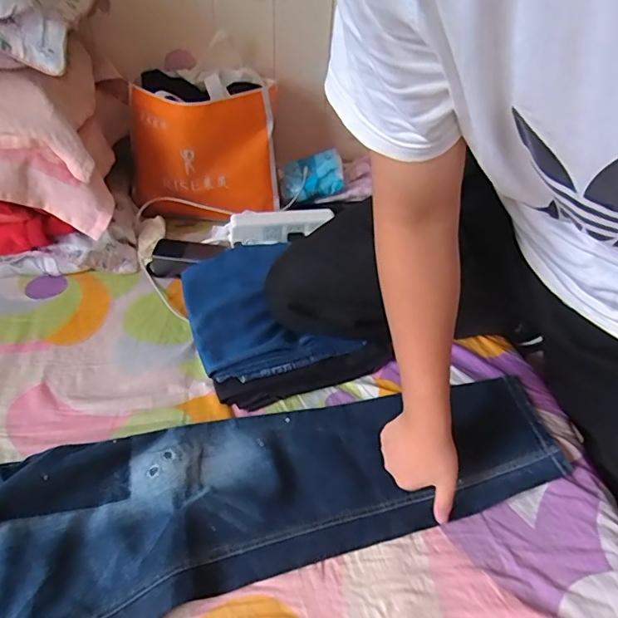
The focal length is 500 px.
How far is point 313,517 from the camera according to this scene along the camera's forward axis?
58.0 centimetres

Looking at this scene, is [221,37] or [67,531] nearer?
[67,531]

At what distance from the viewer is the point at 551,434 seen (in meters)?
0.648

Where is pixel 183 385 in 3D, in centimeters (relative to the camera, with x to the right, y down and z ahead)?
(-18.0, 11.0, 71.3)

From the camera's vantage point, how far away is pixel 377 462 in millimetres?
630

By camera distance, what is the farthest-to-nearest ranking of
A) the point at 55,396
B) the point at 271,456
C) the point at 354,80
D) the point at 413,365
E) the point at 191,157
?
1. the point at 191,157
2. the point at 55,396
3. the point at 271,456
4. the point at 413,365
5. the point at 354,80

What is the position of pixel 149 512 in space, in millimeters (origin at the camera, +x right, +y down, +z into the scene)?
(-186, 237, 578)

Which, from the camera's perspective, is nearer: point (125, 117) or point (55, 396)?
point (55, 396)

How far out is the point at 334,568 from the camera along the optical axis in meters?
0.544

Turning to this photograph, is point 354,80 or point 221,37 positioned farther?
point 221,37

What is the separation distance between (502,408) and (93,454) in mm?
522

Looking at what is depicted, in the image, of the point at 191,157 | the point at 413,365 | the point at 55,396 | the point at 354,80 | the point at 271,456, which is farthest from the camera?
the point at 191,157

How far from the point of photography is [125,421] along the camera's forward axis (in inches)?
26.35

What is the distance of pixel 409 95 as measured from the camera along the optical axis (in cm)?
33.5

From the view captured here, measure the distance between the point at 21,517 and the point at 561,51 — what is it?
25.54 inches

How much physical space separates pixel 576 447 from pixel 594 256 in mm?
268

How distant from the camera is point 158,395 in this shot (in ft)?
2.298

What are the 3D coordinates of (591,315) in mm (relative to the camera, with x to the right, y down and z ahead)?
(321, 7, 565)

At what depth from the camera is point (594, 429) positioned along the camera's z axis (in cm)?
63.5

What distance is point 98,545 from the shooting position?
0.555m

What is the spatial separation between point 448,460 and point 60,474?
44.1 centimetres

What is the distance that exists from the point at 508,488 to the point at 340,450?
0.207 meters

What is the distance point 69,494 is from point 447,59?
23.07 inches
